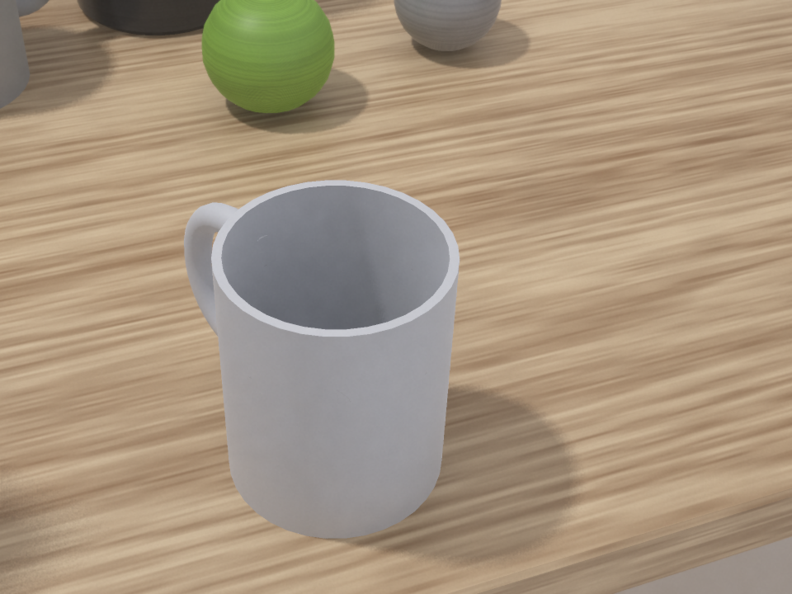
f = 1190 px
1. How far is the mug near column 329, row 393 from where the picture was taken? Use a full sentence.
The estimated depth of the mug near column 329, row 393 from the camera is 34.9 centimetres.
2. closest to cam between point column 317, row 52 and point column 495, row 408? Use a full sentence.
Of the two, point column 317, row 52 and point column 495, row 408, the one nearest the camera is point column 495, row 408.
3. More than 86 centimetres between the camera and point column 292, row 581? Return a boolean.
false
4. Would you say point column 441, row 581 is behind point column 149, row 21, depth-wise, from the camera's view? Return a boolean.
false
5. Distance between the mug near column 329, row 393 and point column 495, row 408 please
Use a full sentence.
Taking depth into account, the mug near column 329, row 393 and point column 495, row 408 are 10.9 centimetres apart.
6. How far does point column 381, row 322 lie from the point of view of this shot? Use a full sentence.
From the viewpoint of this photo, point column 381, row 322 is 42.3 centimetres away.
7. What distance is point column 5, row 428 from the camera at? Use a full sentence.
Point column 5, row 428 appears at a camera distance of 42.6 centimetres.
